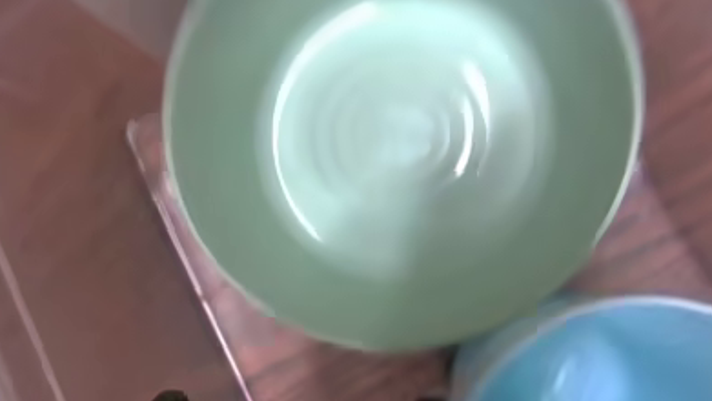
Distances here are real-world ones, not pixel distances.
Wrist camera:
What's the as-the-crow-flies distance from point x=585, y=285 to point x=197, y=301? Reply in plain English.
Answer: They're about 14.1 centimeters apart.
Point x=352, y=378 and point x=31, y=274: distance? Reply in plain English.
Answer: Close to 14.3 centimeters.
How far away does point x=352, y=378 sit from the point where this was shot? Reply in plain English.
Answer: 21.6 centimeters.
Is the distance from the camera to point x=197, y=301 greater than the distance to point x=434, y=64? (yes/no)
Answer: yes
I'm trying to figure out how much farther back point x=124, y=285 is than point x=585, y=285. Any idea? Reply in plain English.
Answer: Roughly 3.0 centimeters farther from the camera.
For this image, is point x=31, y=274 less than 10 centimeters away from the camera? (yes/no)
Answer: no
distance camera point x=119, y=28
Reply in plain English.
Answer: Point x=119, y=28 sits about 23.7 centimeters away.
